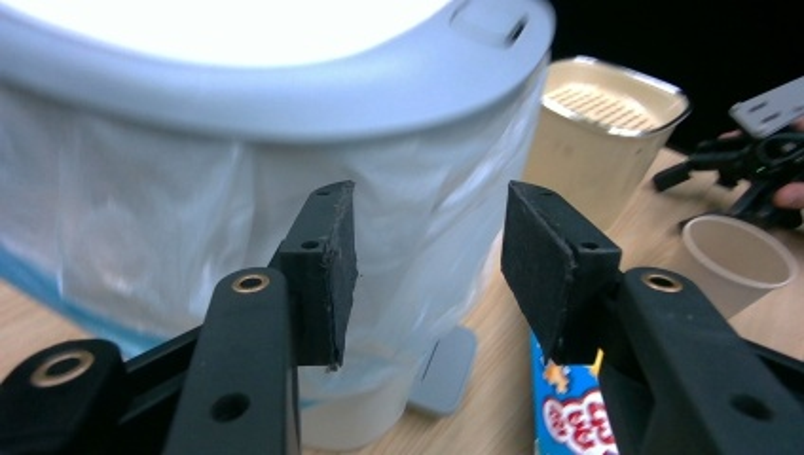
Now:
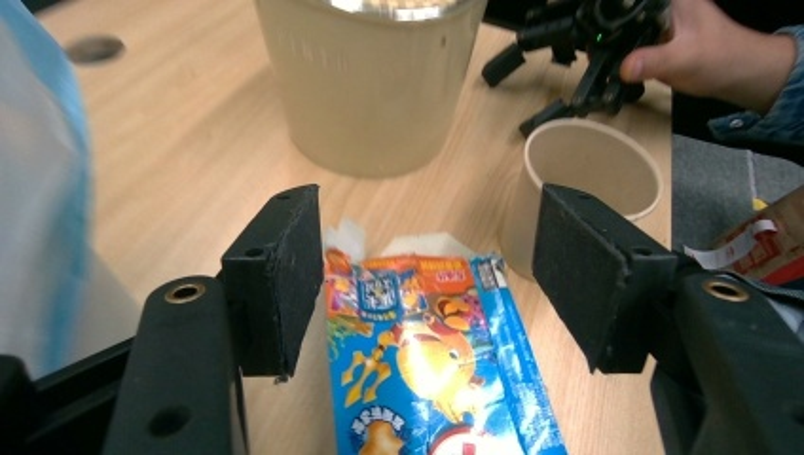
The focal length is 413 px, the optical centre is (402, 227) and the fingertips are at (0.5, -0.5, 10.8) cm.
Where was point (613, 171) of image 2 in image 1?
[755, 261]
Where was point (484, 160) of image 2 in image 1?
[644, 241]
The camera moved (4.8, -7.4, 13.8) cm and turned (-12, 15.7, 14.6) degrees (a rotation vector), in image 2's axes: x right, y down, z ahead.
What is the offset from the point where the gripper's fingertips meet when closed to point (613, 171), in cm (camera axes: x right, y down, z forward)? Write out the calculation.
In image 1: (755, 261)
Lens distortion: small
Corrected for the turn = (755, 261) rotated by (12, -15.7, -14.6) degrees = (587, 111)
Parallax in y = 111 − 171 = -60 px
Pixels from centre = 111 − 227 = -116 px
Depth = (focal length × move down − pixels from centre × move ahead) ÷ parallax = (413 × (-7.4) − (-116) × 13.8) ÷ (-60) = (-3056.2 − (-1600.8)) ÷ (-60) = -1455.4 ÷ (-60) = 24.3 cm
Right of the camera = (x − centre x) × depth ÷ focal length = (613 − 402) × 24.3 ÷ 413 = 12.4 cm
Down from the camera = (y − centre y) × depth ÷ focal length = (171 − 227) × 24.3 ÷ 413 = -3.3 cm
From the fingertips = (right, down, depth) − fingertips = (12.4, -3.3, 24.3) − (0.5, -0.5, 10.8) = (11.9, -2.8, 13.5) cm
If I closed now, would that point be between the fingertips? no
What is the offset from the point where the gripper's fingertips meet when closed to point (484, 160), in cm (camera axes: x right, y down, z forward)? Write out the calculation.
In image 1: (644, 241)
Lens distortion: small
Corrected for the turn = (644, 241) rotated by (12, -15.7, -14.6) degrees = (501, 114)
Parallax in y = 114 − 160 = -46 px
Pixels from centre = 114 − 227 = -113 px
Depth = (focal length × move down − pixels from centre × move ahead) ÷ parallax = (413 × (-7.4) − (-113) × 13.8) ÷ (-46) = (-3056.2 − (-1559.4)) ÷ (-46) = -1496.8 ÷ (-46) = 32.5 cm
Right of the camera = (x − centre x) × depth ÷ focal length = (484 − 402) × 32.5 ÷ 413 = 6.5 cm
Down from the camera = (y − centre y) × depth ÷ focal length = (160 − 227) × 32.5 ÷ 413 = -5.3 cm
From the fingertips = (right, down, depth) − fingertips = (6.5, -5.3, 32.5) − (0.5, -0.5, 10.8) = (6.0, -4.8, 21.7) cm
If I closed now, would that point be between the fingertips? no
